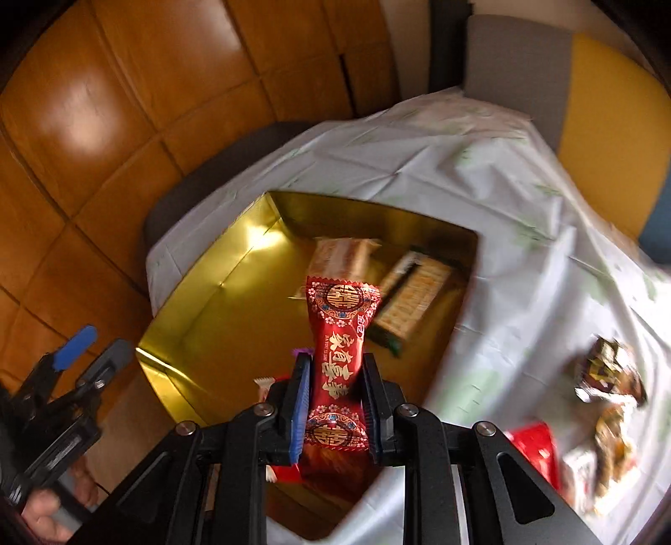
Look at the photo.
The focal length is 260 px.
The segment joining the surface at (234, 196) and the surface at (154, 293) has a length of 23.3 cm.
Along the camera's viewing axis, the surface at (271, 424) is 7.5 cm out.
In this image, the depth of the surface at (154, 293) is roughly 35.9 cm.
